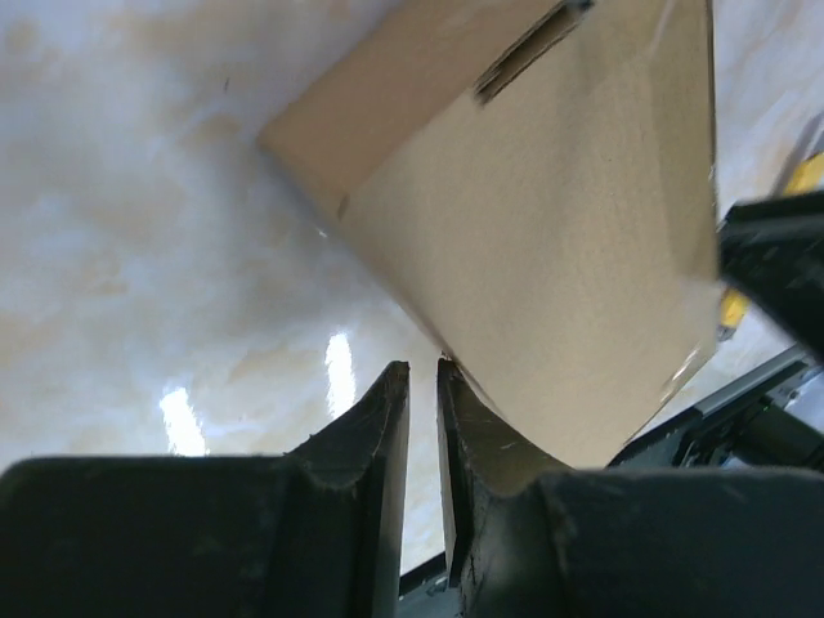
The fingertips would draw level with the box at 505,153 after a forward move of 12 millimetres.
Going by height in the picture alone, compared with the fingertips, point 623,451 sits lower.
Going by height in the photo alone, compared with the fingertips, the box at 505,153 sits higher.
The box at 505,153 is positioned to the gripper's right.
